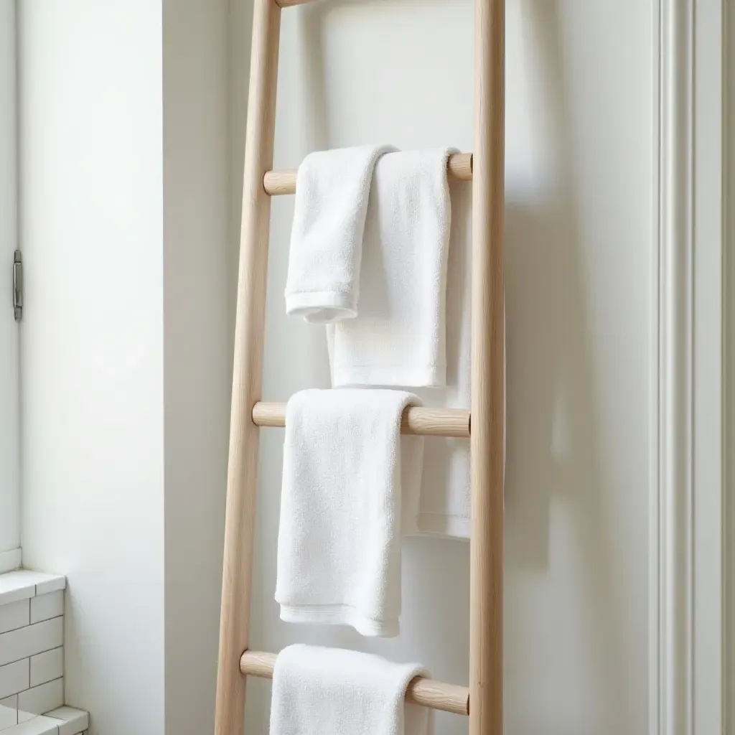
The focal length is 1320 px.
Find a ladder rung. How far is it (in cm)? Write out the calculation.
Position in the image: (414, 690)
Opposite edges: (240, 659), (469, 701)
Apparent size = √((469 - 240)² + (701 - 659)²) = 233 px
True size ≈ 34.7 cm
Distance = focal length × true size / apparent size = 1320 × 34.7 / 233 = 196.6 cm
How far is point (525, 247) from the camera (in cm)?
207.8
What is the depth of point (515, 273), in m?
2.09
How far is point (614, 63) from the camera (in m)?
2.01
